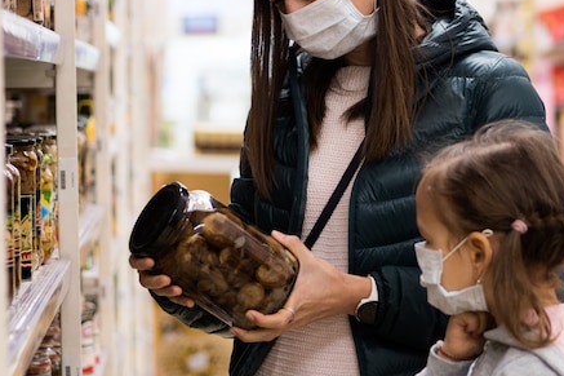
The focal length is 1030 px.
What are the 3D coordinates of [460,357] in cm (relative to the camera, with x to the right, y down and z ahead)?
(27, 25, 154)

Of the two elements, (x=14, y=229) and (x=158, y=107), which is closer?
(x=14, y=229)

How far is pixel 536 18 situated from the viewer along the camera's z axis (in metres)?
6.89

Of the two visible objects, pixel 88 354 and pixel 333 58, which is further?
pixel 88 354

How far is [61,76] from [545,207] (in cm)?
109

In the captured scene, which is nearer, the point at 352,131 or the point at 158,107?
the point at 352,131

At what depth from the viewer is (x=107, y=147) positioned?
3049mm

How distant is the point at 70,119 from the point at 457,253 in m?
1.00

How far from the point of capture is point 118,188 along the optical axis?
3.80m

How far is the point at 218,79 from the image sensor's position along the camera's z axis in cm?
1158

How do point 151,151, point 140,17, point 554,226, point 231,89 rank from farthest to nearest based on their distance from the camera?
point 231,89 → point 151,151 → point 140,17 → point 554,226

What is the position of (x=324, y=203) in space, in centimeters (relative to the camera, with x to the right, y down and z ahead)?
(8, 3, 184)

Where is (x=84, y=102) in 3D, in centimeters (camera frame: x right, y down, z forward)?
(-58, -25, 301)

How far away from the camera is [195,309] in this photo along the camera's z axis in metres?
1.82

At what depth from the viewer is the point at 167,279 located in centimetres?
169

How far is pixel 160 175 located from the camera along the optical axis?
570 centimetres

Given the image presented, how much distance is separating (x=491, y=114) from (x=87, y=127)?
146cm

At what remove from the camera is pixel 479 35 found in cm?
185

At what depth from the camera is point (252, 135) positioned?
1951 mm

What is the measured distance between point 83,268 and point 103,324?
0.58 ft

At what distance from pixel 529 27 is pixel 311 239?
220 inches

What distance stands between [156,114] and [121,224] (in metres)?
3.20

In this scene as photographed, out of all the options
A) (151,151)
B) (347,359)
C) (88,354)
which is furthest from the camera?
(151,151)
